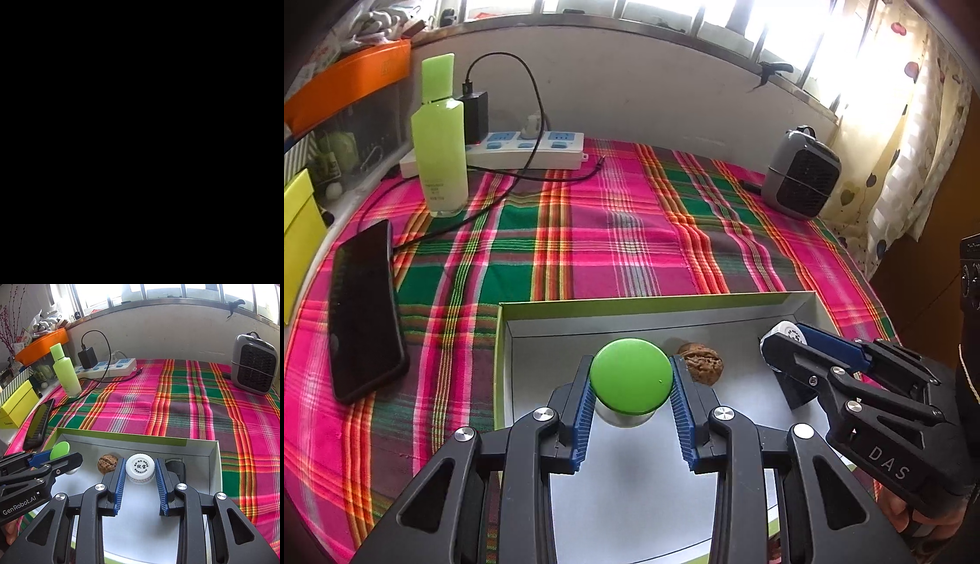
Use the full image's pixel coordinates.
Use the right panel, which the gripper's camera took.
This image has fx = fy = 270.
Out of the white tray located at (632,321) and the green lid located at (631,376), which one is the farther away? white tray
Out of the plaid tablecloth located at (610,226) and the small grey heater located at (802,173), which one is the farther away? small grey heater
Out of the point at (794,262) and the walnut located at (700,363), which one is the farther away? point at (794,262)
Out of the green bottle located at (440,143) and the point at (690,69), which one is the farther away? point at (690,69)
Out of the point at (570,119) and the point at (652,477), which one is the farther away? point at (570,119)
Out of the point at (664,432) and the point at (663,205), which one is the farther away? point at (663,205)
